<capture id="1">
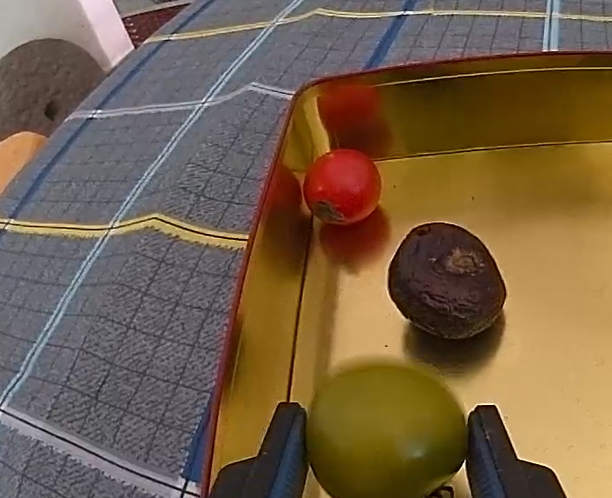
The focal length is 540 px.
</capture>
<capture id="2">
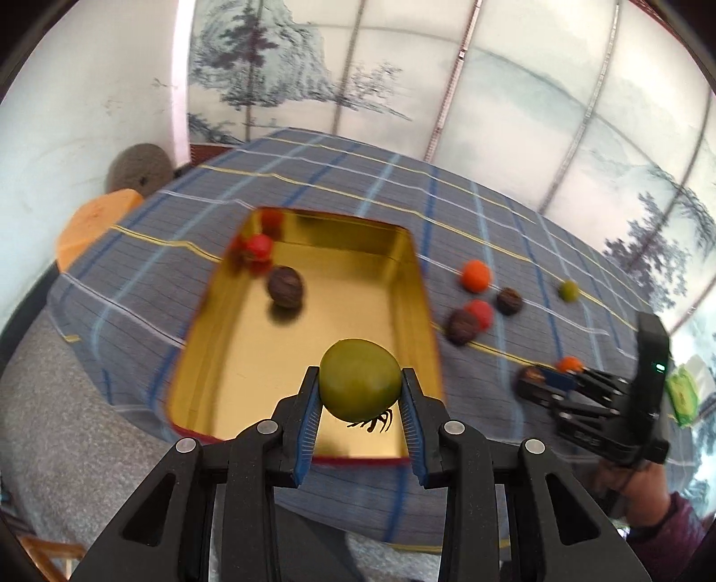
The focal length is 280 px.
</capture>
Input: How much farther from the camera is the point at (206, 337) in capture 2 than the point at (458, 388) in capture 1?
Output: 3.2 centimetres
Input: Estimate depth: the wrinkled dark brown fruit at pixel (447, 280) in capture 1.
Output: 15.9 centimetres
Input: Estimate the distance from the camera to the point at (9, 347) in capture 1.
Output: 23.3 centimetres
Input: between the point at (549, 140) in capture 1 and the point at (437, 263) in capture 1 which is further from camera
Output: The point at (549, 140) in capture 1
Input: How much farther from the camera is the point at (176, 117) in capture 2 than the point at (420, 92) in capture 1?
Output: 90.9 centimetres
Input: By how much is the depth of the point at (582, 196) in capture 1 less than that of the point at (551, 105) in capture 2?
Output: 38.1 centimetres
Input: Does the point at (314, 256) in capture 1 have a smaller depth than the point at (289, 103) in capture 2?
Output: Yes
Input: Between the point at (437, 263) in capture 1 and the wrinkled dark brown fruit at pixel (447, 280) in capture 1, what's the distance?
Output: 0.6 centimetres
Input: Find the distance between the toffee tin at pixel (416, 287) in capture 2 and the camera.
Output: 24.7 centimetres
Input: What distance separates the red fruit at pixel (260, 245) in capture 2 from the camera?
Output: 26.6 centimetres
